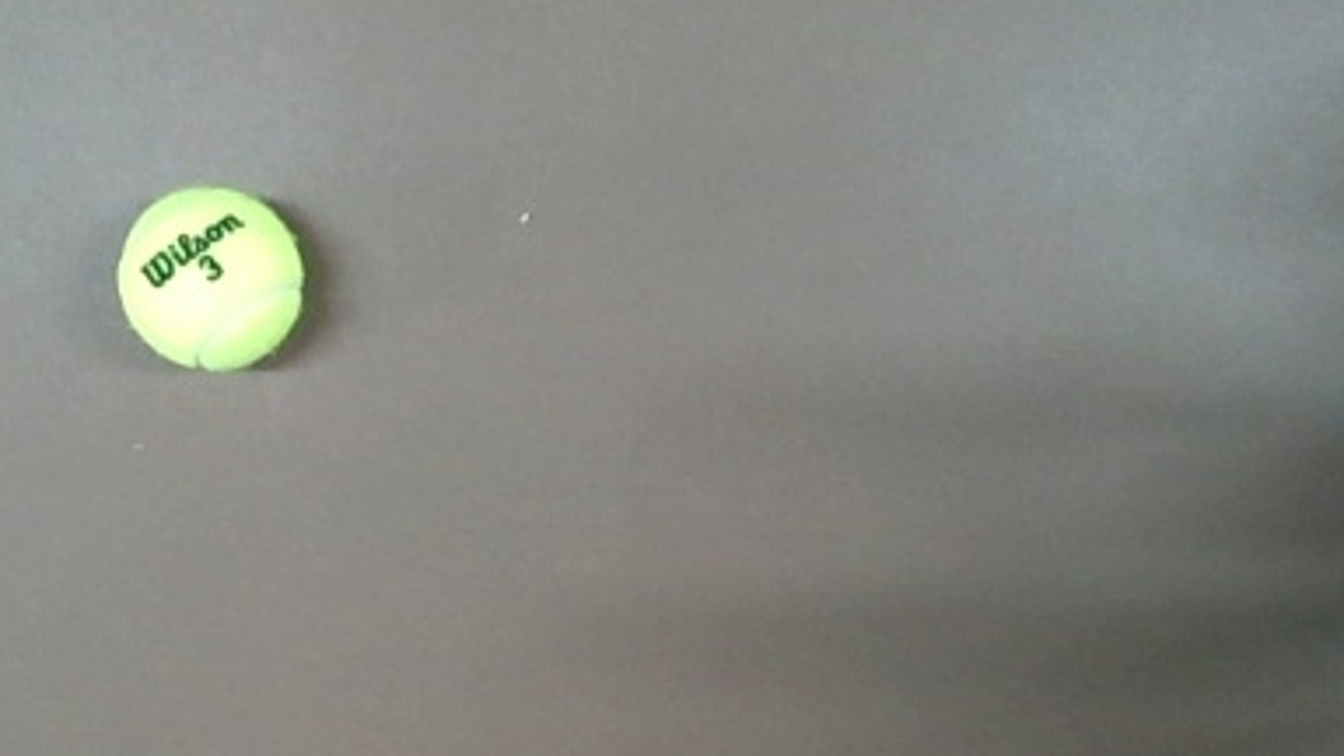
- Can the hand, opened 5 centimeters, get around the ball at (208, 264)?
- Nope.
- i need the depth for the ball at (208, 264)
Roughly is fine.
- About 49 centimeters.
